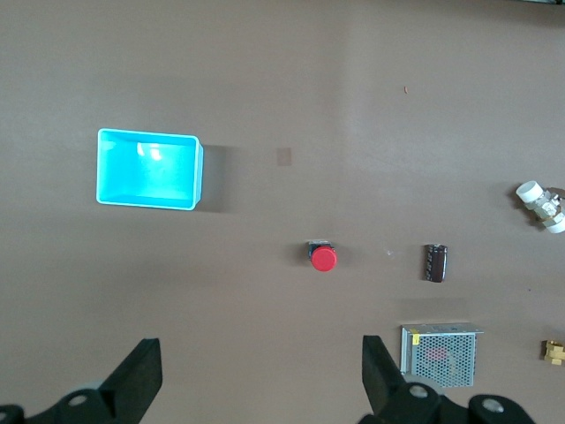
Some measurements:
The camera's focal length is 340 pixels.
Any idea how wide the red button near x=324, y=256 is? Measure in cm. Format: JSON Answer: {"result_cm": 4}
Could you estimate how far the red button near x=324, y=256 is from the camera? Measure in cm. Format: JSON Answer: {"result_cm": 52}
